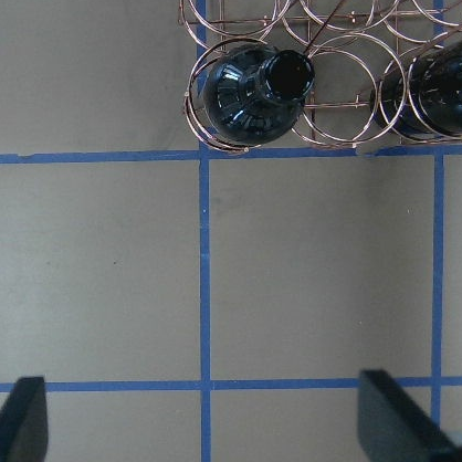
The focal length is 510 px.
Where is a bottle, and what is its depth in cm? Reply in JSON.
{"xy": [258, 86], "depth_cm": 27.9}
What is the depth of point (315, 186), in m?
0.520
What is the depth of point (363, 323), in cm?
52.6
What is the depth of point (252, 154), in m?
0.520
